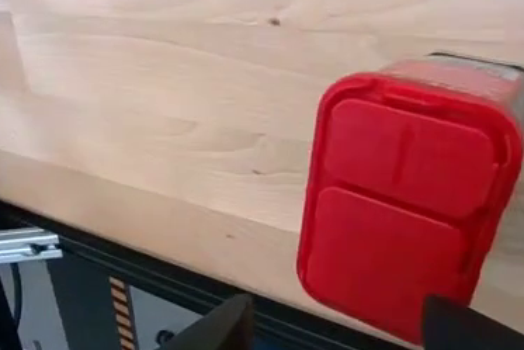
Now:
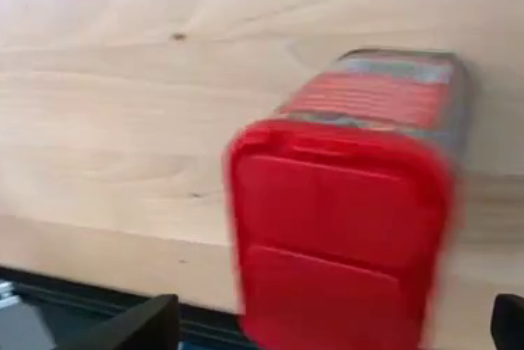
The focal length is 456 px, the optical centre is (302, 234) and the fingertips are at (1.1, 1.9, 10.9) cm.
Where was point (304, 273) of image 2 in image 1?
[370, 216]
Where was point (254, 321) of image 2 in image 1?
[310, 263]
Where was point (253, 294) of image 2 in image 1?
[316, 234]
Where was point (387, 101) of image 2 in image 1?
[470, 80]
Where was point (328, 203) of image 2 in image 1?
[408, 149]
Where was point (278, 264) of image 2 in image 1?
[347, 206]
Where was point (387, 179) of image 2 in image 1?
[469, 131]
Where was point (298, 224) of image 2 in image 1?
[374, 162]
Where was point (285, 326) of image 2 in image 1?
[338, 268]
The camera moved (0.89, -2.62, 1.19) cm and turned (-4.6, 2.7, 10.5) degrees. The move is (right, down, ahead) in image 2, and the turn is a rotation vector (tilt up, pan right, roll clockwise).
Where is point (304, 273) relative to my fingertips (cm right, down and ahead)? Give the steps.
Same point in image 1: (370, 216)
Lens distortion: small
Without the rotation = (370, 216) rotated by (4.6, -2.7, -10.5) degrees = (341, 169)
Disparity in y = 169 - 273 = -104 px
Pixels from centre = 169 - 234 = -65 px
Depth = (focal length * move down - pixels from centre * move ahead) / disparity = (456 * (-2.62) - (-65) * 1.19) / (-104) = (-1194.72 - (-77.35)) / (-104) = -1117.37 / (-104) = 10.7 cm
Right of the camera = (x - centre x) * depth / focal length = (304 - 302) * 10.7 / 456 = 0.0 cm
Down from the camera = (y - centre y) * depth / focal length = (273 - 234) * 10.7 / 456 = 0.9 cm
Offset = (right, down, depth) - fingertips = (0.0, 0.9, 10.7) - (1.1, 1.9, 10.9) = (-1.1, -1.0, -0.2) cm
Between the fingers? yes
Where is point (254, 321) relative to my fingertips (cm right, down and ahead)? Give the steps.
Same point in image 1: (310, 263)
Lens distortion: small
Without the rotation = (310, 263) rotated by (4.6, -2.7, -10.5) degrees = (290, 227)
Disparity in y = 227 - 321 = -94 px
Pixels from centre = 227 - 234 = -7 px
Depth = (focal length * move down - pixels from centre * move ahead) / disparity = (456 * (-2.62) - (-7) * 1.19) / (-94) = (-1194.72 - (-8.33)) / (-94) = -1186.39 / (-94) = 12.6 cm
Right of the camera = (x - centre x) * depth / focal length = (254 - 302) * 12.6 / 456 = -1.3 cm
Down from the camera = (y - centre y) * depth / focal length = (321 - 234) * 12.6 / 456 = 2.4 cm
Offset = (right, down, depth) - fingertips = (-1.3, 2.4, 12.6) - (1.1, 1.9, 10.9) = (-2.4, 0.5, 1.7) cm
Between the fingers? maybe
